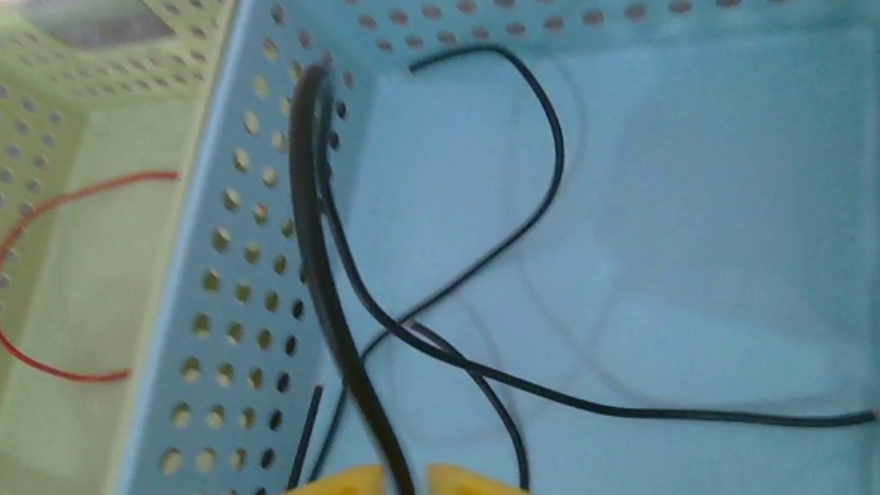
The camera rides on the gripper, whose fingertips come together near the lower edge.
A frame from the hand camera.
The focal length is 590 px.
range to the light blue perforated plastic basket @ 698,268 from gripper tips = 145 millimetres
distance, fingertips to the pale yellow plastic basket @ 75,88 = 348 millimetres
